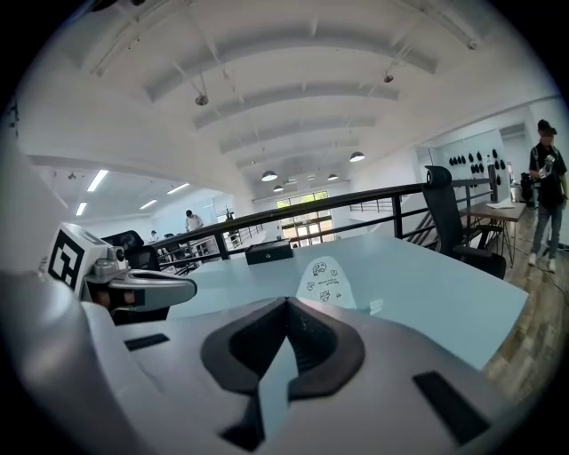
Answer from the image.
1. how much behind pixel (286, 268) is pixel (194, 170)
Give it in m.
2.6m.
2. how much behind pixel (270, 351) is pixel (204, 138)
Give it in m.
3.0m.
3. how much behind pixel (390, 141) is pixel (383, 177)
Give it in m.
0.9m.
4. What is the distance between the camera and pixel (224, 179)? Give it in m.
4.5m.
